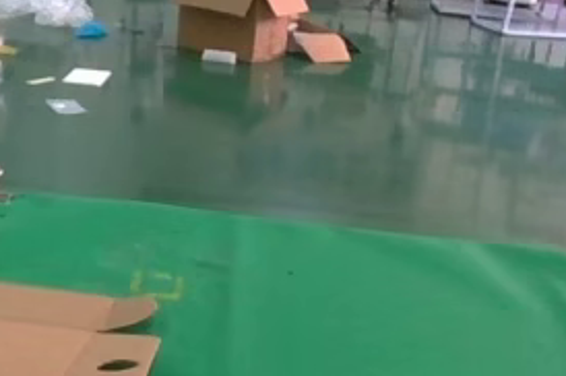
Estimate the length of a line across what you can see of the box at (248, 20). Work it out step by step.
Real size ~ 55.5 cm
Edges: (180, 13), (287, 24)
Size in pixels = sqrt((287 - 180)**2 + (24 - 13)**2) = 108 px
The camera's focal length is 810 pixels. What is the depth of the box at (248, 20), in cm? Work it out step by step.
Depth = focal length * real size / size in pixels = 810 * 55.5 / 108 = 416.2 cm
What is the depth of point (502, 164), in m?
3.396
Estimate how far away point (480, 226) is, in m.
2.823
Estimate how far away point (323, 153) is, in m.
3.288
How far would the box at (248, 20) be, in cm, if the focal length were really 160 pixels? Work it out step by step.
Depth = focal length * real size / size in pixels = 160 * 55.5 / 108 = 82.2 cm
